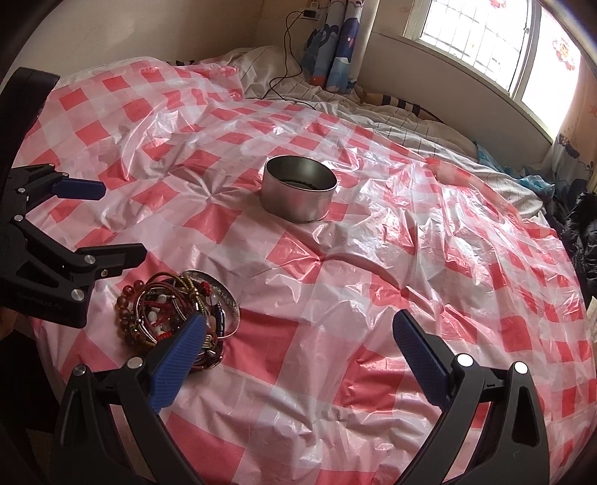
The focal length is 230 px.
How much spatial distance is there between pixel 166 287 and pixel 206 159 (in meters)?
0.254

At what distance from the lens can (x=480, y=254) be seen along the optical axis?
0.309 metres

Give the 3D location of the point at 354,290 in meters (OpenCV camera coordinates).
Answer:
(0.053, 0.038, 0.216)

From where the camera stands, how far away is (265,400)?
130 millimetres

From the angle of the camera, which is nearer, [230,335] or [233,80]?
[230,335]

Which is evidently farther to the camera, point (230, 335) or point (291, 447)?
point (230, 335)

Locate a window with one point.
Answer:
[477,33]

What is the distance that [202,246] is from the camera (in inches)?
9.03

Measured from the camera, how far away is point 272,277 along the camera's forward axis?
0.699ft

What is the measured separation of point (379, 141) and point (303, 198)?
0.462m

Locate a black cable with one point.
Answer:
(287,56)

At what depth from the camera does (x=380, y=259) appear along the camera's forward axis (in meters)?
0.264

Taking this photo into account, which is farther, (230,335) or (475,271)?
(475,271)

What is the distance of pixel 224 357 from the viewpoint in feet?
0.497

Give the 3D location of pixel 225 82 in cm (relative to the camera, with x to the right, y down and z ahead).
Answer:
(-24.0, -54.4, 56.7)

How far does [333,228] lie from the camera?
280 millimetres

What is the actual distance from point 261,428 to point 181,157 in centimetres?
39.1

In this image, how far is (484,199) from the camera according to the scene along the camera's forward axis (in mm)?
485

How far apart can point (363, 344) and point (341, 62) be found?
0.984 m
